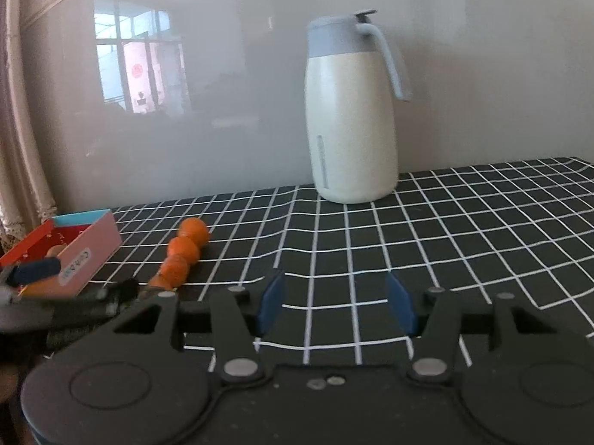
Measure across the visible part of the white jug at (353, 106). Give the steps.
True size ≈ 12.2 cm
Endpoints: (306, 112), (391, 103)
Apparent size = sqrt((391 - 306)^2 + (112 - 103)^2) = 85 px
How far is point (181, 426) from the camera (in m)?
0.04
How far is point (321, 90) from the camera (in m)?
0.42
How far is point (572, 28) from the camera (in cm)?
45.7
